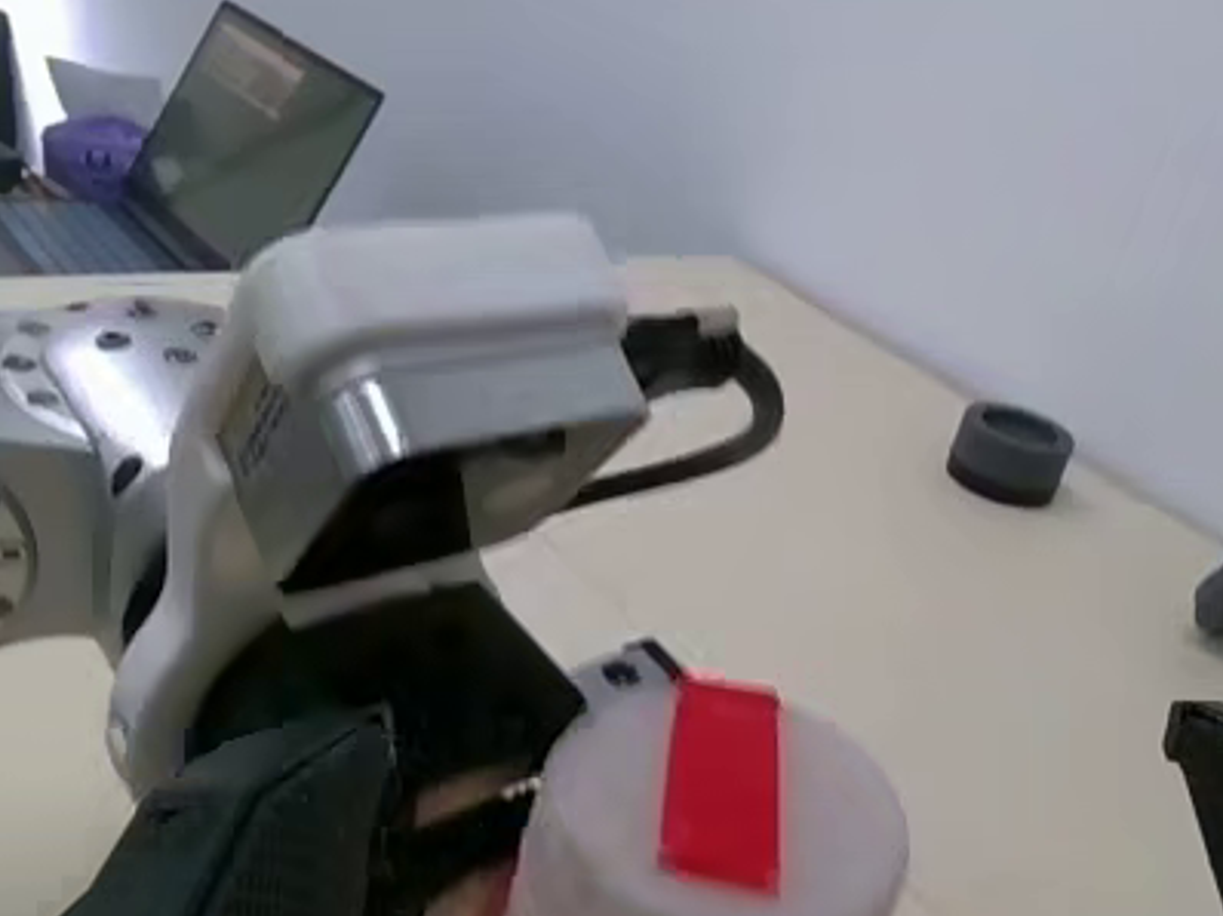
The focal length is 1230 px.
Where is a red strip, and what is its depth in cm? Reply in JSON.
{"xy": [720, 791], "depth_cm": 11.3}
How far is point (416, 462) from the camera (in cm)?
11.9
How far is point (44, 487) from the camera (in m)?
0.184
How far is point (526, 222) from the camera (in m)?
0.131
